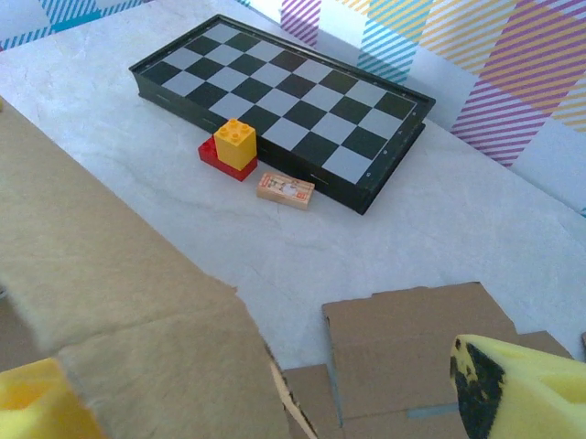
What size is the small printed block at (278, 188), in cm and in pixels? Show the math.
Real span ≈ 5.9 cm
Edge pixels: (259, 183), (310, 197)
Span in pixels = √((310 − 259)² + (197 − 183)²) = 53 px
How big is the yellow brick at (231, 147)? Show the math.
Real span ≈ 5.2 cm
Edge pixels: (220, 159), (252, 127)
Span in pixels = √((252 − 220)² + (159 − 127)²) = 45 px
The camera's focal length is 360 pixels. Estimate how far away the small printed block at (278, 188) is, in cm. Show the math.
Depth = focal length × real span ÷ span in pixels = 360 × 5.9 ÷ 53 = 40.1 cm
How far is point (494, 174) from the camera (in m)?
0.433
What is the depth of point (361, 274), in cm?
35.6
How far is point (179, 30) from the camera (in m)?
0.602
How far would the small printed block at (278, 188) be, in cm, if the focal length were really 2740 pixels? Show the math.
Depth = focal length × real span ÷ span in pixels = 2740 × 5.9 ÷ 53 = 305.0 cm
